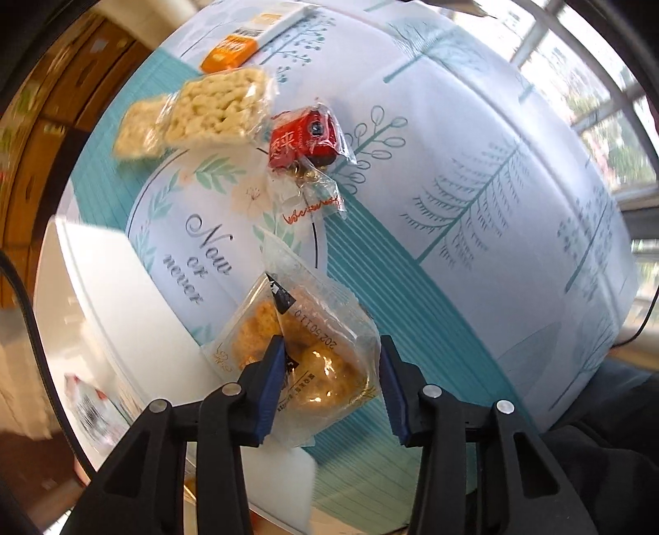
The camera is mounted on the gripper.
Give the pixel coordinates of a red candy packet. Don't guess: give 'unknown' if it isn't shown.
(307, 138)
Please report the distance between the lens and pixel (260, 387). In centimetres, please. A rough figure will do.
8 centimetres.
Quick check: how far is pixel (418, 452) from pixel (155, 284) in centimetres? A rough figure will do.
26 centimetres.
